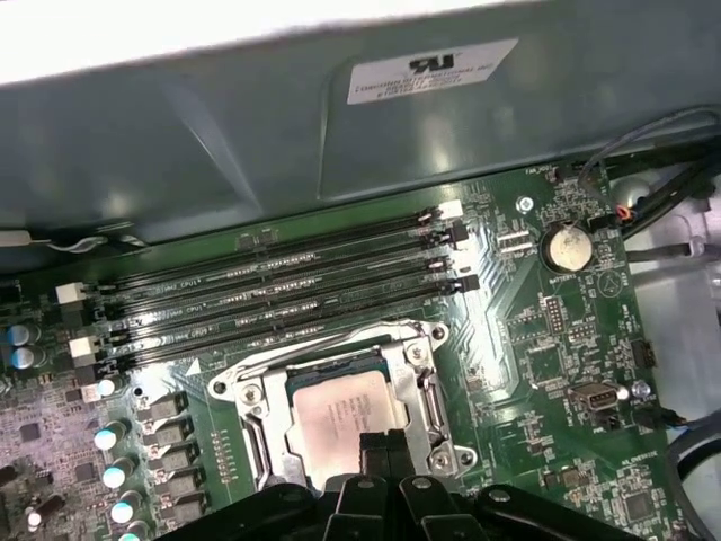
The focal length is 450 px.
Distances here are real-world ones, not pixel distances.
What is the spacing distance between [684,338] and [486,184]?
0.433 feet

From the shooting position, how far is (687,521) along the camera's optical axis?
0.659ft

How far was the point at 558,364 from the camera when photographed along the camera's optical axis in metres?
0.200

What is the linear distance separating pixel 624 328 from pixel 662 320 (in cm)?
3.5

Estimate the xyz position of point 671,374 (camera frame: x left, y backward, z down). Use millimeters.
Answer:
(-157, -222, 50)

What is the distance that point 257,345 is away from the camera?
0.184m

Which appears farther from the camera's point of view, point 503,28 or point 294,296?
point 294,296

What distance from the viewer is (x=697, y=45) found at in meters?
0.105

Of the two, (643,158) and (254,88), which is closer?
(254,88)

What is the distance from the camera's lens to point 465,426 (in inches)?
7.64

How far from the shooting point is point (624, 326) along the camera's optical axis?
0.671ft

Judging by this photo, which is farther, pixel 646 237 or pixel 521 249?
pixel 646 237

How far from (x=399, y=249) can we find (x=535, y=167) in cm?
7.1

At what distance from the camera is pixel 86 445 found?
17.6cm

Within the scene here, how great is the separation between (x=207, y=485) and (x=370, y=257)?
0.376ft

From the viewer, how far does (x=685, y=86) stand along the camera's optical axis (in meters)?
0.137

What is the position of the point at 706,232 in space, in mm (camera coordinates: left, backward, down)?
(-180, -228, -22)

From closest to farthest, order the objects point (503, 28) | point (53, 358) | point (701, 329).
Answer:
point (503, 28) → point (53, 358) → point (701, 329)

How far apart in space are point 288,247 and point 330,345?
4.4cm

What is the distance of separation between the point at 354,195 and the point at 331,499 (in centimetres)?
11.5

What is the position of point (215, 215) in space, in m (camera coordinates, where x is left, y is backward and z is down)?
(0.053, -0.167, -0.022)

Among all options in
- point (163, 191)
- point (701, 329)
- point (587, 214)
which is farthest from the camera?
point (701, 329)

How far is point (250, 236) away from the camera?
0.185 meters
